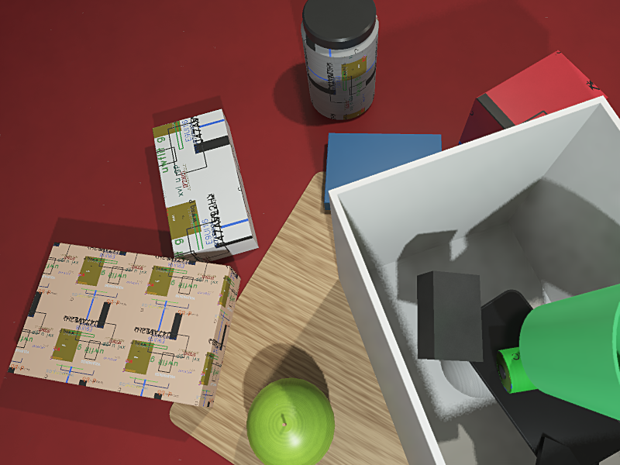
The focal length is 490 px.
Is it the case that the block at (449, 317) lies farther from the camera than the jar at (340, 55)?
no

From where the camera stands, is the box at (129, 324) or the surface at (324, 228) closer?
box at (129, 324)

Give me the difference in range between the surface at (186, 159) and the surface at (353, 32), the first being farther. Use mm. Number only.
80

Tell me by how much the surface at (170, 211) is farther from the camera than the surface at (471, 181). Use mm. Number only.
149

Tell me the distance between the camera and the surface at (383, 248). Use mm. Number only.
470

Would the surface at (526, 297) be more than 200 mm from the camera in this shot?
yes

